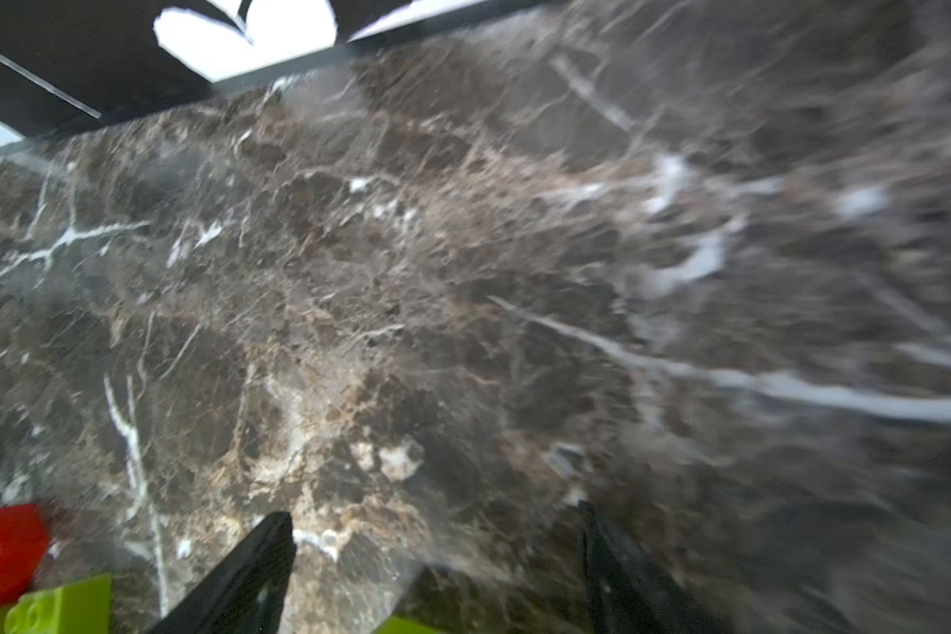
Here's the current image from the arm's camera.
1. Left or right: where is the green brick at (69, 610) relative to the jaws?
left
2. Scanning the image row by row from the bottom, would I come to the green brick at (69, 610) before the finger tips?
yes
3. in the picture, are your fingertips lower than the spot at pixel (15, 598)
no
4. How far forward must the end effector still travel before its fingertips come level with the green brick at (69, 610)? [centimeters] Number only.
2.3
